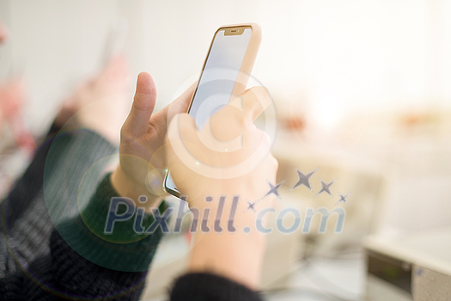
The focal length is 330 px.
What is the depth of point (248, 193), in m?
0.240
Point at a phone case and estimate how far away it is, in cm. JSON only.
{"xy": [240, 75], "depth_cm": 24.3}
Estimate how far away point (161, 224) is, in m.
0.315
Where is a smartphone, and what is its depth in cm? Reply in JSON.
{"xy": [222, 75], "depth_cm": 25.0}
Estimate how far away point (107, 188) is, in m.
0.325
